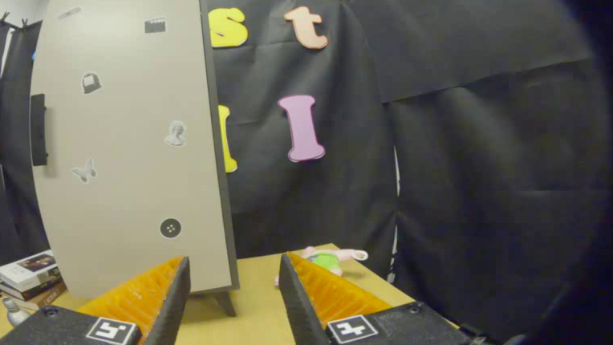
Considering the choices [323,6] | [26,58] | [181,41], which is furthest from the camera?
[323,6]

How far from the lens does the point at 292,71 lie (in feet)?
3.670

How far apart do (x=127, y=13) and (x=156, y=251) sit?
0.610 metres

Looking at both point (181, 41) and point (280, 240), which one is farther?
point (280, 240)

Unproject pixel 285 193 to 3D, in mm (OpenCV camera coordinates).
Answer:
(-91, 106, 1133)

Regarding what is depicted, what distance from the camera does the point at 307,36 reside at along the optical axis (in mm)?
1121

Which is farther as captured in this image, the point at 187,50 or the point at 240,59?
the point at 240,59

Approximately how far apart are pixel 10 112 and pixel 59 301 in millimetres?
998

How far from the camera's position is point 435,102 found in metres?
0.958

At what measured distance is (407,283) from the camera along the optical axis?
1.305m

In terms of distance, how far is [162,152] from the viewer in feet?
1.419

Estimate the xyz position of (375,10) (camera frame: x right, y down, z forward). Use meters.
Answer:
(0.429, -0.900, 1.054)

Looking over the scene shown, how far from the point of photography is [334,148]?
1183 millimetres

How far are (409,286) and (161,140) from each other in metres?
1.487

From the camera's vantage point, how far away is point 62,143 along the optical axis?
0.334 meters

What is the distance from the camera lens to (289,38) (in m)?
1.101

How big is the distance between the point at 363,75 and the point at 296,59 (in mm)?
345

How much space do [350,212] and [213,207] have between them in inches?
34.52

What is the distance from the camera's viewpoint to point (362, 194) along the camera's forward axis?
124.9cm

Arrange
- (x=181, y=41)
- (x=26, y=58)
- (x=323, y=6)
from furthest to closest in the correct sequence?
(x=323, y=6) → (x=26, y=58) → (x=181, y=41)

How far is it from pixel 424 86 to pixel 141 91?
41.20 inches

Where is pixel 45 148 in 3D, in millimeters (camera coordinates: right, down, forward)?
(-505, -47, 311)

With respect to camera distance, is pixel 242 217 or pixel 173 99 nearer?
pixel 173 99
